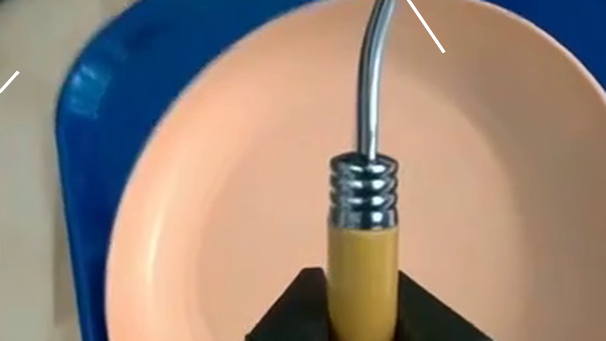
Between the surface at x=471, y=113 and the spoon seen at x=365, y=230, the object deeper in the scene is the surface at x=471, y=113.
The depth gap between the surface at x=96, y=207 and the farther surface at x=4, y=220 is 6.1 centimeters.
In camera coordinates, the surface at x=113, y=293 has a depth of 28.8 centimeters.
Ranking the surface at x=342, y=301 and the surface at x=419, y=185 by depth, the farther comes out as the surface at x=419, y=185.
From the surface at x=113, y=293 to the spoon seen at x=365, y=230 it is 23.8 centimeters.
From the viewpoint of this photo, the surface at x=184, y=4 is 40.1 centimeters away.
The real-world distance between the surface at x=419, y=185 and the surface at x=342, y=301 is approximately 20.3 centimeters.
